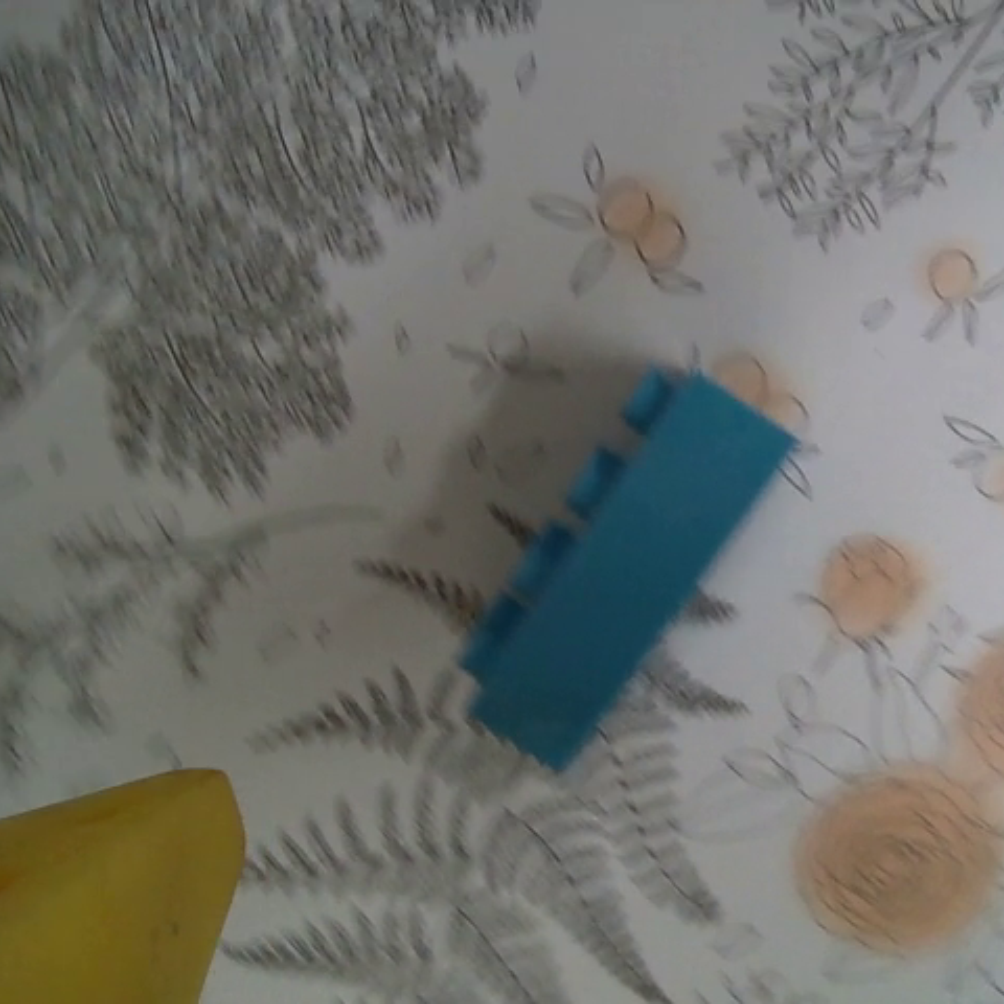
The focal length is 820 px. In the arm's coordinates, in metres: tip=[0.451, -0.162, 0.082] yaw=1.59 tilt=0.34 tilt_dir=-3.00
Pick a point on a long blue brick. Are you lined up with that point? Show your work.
Long blue brick: pixel (689, 486)
Spot straight below the gripper: (651, 645)
Offset right in the image ≈ 0.008 m
Offset up in the image ≈ 0.034 m
Image right, in the arm's axes = (cos(yaw), sin(yaw)) = (cos(1.59), sin(1.59)) = (-0.019, 1.000)
Image up, in the arm's axes = (-sin(yaw), cos(yaw)) = (-1.000, -0.019)
Move = offset right × image right + offset up × image up = 0.008 × (-0.019, 1.000) + 0.034 × (-1.000, -0.019) = (-0.034, 0.007) m
Goal = tip + move = (0.451, -0.162) + (-0.034, 0.007) = (0.417, -0.155) m
Length of the move = √((-0.034)² + 0.007²) = 0.035 m
Lined up (within 0.02 m)? 0.035 ≥ 0.02, so no
